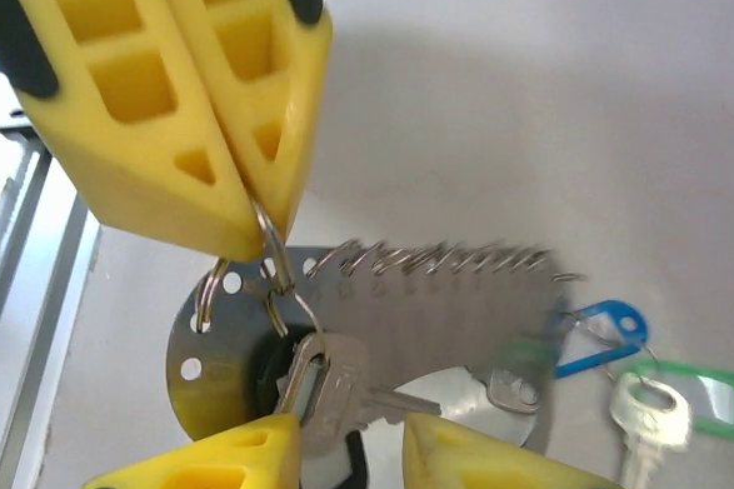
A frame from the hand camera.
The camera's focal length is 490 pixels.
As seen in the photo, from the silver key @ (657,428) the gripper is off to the left.
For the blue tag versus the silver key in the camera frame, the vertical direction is up.
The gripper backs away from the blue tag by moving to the left.
